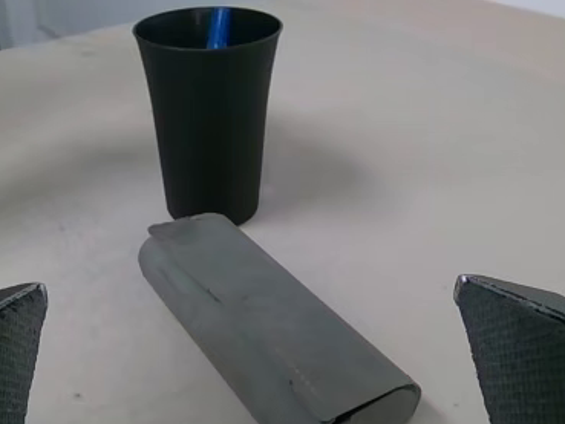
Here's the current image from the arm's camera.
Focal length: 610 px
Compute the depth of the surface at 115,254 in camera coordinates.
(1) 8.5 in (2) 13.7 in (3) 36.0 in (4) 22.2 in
2
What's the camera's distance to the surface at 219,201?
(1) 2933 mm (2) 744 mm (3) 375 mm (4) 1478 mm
3
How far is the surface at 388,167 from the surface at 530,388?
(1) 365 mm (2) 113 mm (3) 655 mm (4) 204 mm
1
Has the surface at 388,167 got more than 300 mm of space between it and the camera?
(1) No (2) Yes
2
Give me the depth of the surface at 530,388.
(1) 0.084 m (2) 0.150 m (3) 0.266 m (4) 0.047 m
1
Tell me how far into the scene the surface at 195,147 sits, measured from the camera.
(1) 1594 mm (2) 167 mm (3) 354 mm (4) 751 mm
3
